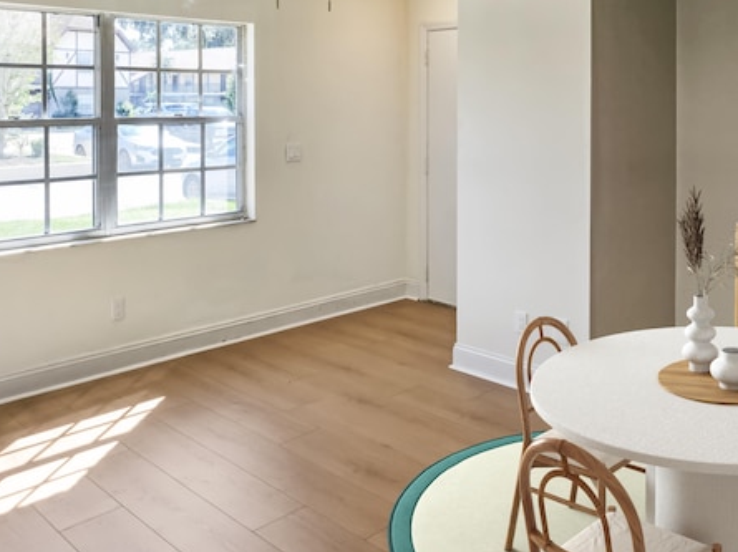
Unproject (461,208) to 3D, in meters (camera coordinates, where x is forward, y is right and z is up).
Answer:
(4.80, 0.53, 0.38)

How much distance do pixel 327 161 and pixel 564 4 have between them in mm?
2328

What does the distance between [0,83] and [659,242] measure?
3584 mm

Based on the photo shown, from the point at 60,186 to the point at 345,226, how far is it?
209 centimetres

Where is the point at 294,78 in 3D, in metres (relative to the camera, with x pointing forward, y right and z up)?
(5.74, -0.49, 1.32)

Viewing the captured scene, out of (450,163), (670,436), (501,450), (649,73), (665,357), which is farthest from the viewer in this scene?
(450,163)

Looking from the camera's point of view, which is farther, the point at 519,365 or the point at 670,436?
the point at 519,365

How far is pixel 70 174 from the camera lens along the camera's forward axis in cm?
485

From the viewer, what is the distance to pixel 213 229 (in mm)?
5411

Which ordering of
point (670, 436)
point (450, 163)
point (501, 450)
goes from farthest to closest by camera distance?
point (450, 163) > point (501, 450) > point (670, 436)

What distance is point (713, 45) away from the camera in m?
4.51

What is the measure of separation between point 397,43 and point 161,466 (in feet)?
12.7

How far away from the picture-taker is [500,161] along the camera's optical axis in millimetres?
4572

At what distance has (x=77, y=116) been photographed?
482 cm

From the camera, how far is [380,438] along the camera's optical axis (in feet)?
12.9

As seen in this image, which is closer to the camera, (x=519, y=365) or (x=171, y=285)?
(x=519, y=365)

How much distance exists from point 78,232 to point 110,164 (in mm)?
428

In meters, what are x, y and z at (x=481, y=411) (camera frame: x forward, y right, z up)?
(4.24, 0.56, -0.68)

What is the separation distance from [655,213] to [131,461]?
9.72 ft

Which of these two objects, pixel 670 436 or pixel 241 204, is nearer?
pixel 670 436

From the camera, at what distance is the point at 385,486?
3429 millimetres

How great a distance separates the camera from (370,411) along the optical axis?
14.0 ft

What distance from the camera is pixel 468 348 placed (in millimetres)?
4873
